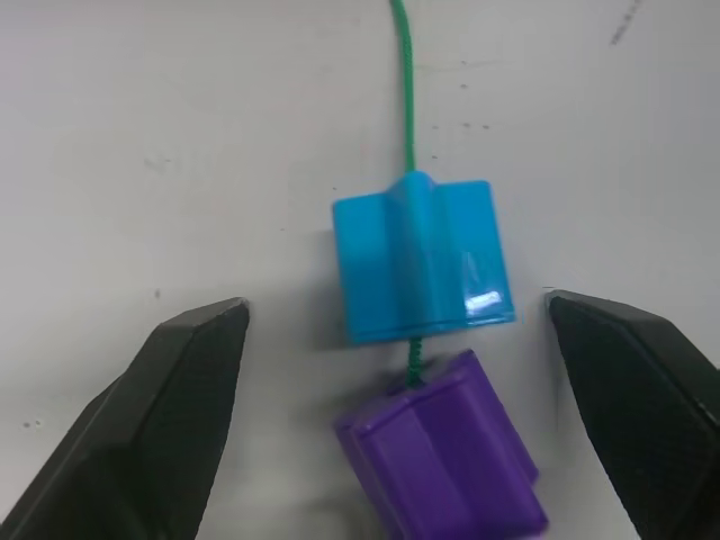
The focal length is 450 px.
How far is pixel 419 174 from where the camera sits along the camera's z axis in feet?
0.280

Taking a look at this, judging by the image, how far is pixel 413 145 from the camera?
11.2cm

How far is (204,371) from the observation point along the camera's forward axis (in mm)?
76

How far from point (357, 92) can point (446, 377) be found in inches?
3.04

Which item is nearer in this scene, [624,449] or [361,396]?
[624,449]

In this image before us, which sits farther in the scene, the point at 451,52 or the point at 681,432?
the point at 451,52

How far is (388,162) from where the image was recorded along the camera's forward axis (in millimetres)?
112

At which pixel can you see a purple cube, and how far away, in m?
[446, 461], 0.077 m

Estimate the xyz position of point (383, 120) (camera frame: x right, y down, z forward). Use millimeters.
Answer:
(6, -38, 114)

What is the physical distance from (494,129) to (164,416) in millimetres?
100

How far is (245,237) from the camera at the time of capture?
109 millimetres

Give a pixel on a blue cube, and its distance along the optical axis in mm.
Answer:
(423, 258), 82 mm

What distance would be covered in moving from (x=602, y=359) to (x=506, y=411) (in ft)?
0.089

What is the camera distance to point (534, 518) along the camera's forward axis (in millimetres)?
75

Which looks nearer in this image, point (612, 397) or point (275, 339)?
point (612, 397)

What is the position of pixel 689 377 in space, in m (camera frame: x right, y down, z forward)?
(0.047, 0.016, 0.063)

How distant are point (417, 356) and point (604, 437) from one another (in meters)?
0.039

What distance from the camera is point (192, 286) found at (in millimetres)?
107

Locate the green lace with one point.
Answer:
[408,95]

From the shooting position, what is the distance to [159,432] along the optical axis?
0.061 meters
